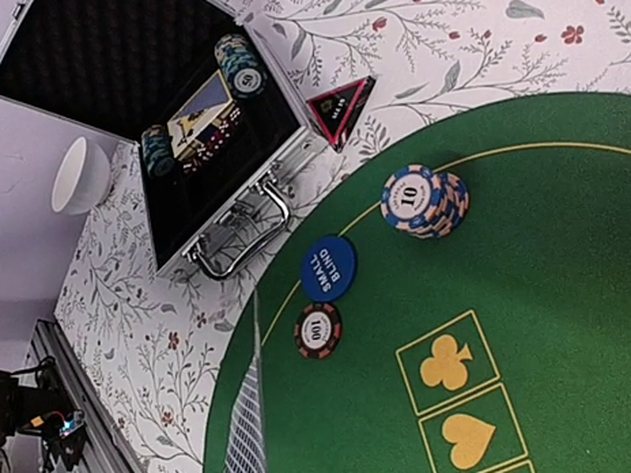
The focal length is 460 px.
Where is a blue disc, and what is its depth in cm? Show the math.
Position in the image: (331, 260)
Endpoints: (325, 302), (331, 235)
Size in pixels = √((331 - 325)² + (302 - 235)²) = 67 px
Actual size ≈ 4.9 cm
Depth = focal length · actual size / size in pixels = 460 · 4.9 / 67 = 33.6 cm
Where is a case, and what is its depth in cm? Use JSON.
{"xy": [106, 46], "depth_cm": 44.0}
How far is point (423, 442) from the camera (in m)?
0.242
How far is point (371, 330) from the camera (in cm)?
28.9
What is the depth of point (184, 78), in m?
0.495
